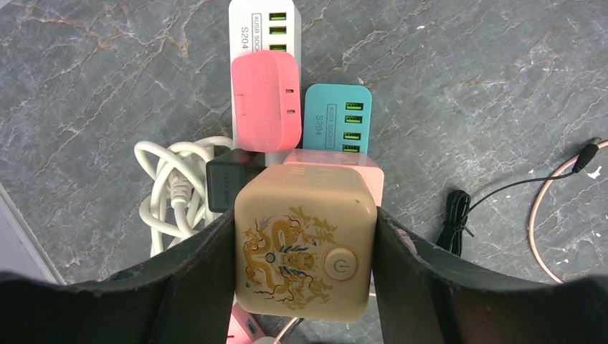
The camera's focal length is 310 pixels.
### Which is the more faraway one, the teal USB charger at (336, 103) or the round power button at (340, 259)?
teal USB charger

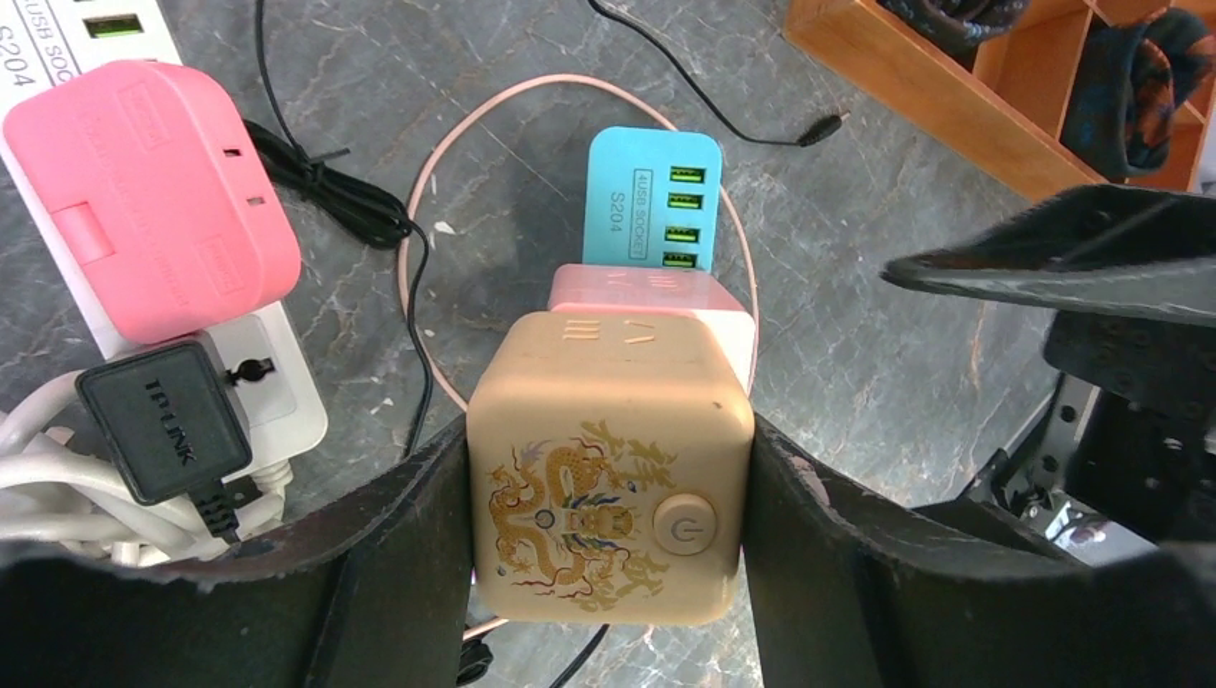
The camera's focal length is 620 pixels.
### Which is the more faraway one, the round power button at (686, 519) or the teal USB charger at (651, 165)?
teal USB charger

